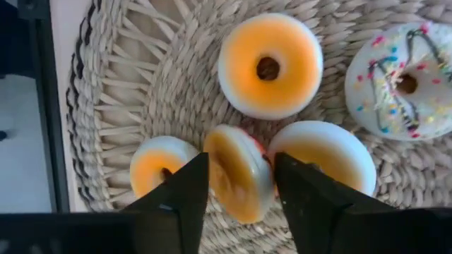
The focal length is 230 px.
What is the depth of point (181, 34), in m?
0.13
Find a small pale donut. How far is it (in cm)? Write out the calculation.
Position in the image: (241, 176)
Endpoints: (231, 126), (248, 223)
Span in the image = sqrt((248 - 231)^2 + (223 - 126)^2) = 98 px
True span ≈ 4.7 cm
Depth = focal length * true span / span in the image = 230 * 4.7 / 98 = 11.0 cm
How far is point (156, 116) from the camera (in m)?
0.14
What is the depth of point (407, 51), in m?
0.09
